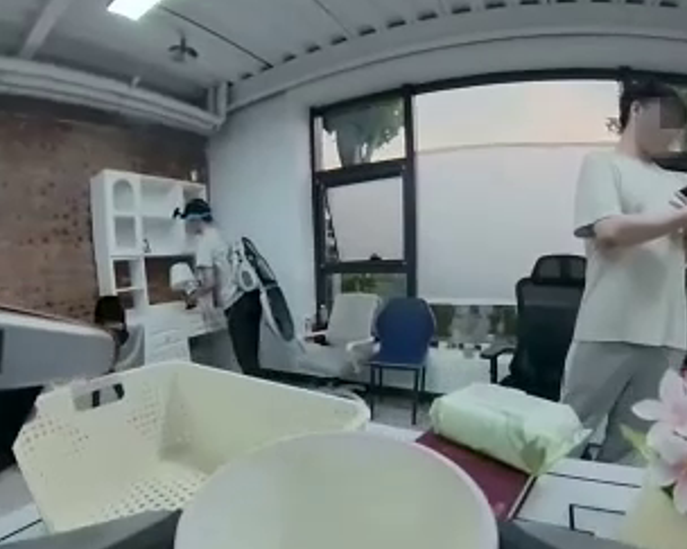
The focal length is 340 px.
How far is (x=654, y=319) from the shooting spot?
34.38 inches

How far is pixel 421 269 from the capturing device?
2.813m

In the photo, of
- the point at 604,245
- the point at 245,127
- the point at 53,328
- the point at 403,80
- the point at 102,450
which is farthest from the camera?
the point at 245,127

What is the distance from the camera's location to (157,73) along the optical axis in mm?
2723

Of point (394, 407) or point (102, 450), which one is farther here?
point (394, 407)

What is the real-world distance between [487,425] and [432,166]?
2.678 metres

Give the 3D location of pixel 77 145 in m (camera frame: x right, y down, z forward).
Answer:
(-2.051, -1.108, 2.323)

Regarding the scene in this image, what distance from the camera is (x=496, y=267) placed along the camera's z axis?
253.0cm

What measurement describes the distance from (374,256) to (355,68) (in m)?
1.564

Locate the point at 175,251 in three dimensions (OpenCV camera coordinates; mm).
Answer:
(-1457, -236, 2856)

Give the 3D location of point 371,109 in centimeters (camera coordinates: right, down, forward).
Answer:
(24.1, -145.6, 298.0)

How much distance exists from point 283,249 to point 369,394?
4.899 feet

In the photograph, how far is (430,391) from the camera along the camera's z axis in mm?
2442

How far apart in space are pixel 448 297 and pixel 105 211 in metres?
2.715

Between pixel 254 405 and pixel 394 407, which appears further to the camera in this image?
pixel 394 407

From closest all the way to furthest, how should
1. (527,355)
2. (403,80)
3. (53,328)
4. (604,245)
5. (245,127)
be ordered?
(53,328) < (604,245) < (527,355) < (403,80) < (245,127)

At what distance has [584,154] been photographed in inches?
86.98

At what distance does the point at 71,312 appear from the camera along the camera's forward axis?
2.228 m

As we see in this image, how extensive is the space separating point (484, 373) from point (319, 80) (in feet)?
8.806

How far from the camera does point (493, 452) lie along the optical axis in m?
0.332

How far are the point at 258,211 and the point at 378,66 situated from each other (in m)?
1.611

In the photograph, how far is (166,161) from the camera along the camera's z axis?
305.8 cm

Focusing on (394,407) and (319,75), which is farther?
(319,75)
